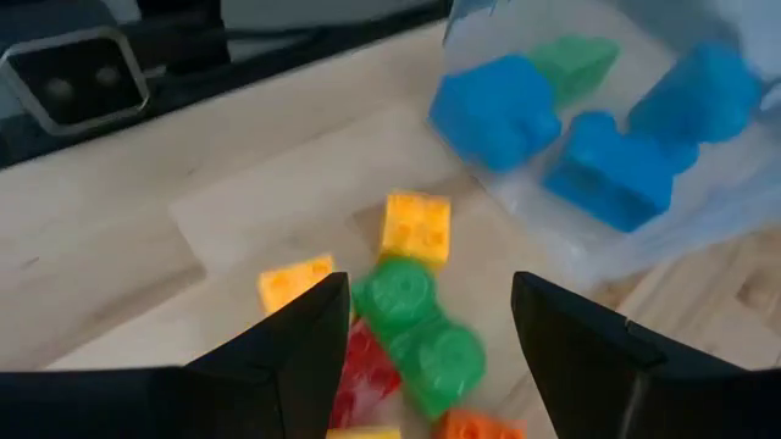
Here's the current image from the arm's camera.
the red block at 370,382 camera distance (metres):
0.151
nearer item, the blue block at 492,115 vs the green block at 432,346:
green block
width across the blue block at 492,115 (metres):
0.068
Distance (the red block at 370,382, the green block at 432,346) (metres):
0.027
